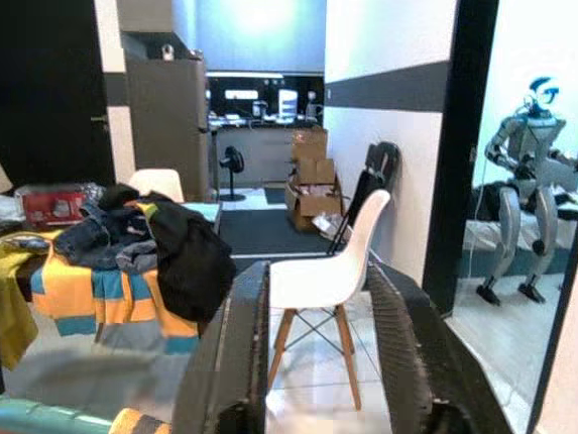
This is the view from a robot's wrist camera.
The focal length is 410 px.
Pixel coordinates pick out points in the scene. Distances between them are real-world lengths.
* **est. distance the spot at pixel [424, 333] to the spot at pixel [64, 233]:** 103.2 centimeters
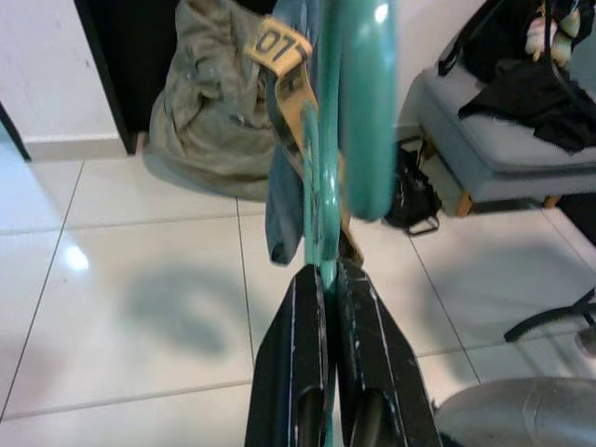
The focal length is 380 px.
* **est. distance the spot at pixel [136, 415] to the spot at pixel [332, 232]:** 92.0 centimeters
